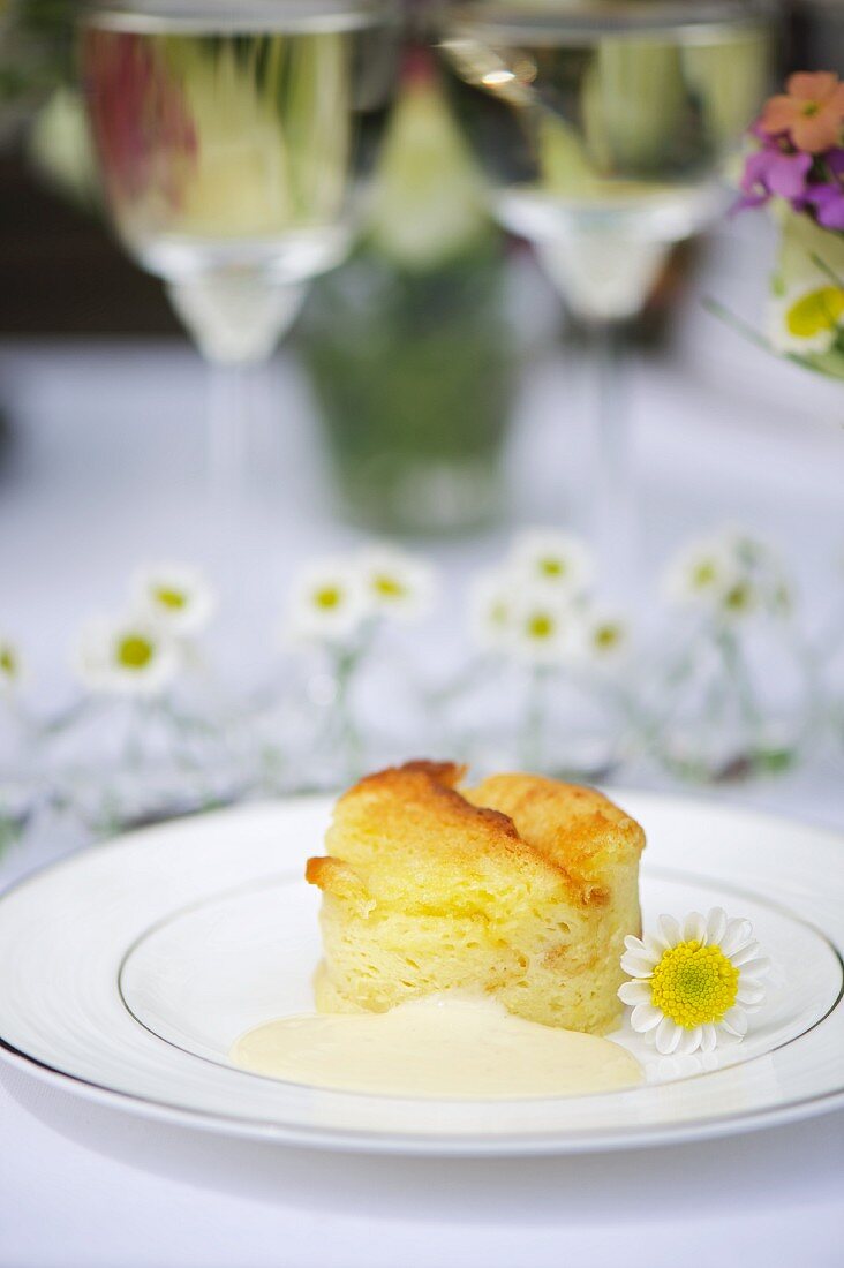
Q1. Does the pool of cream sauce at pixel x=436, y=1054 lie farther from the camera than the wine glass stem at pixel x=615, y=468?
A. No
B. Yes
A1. A

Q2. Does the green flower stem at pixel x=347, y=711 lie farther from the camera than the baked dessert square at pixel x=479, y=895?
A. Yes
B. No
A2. A

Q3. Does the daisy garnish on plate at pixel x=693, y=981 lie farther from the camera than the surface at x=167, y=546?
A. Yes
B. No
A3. B

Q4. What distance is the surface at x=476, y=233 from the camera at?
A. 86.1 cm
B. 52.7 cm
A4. A

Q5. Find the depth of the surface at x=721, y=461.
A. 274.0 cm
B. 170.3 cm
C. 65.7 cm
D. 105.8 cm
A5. D

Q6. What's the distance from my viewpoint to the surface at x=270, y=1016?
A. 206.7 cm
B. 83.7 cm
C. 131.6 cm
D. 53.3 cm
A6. D

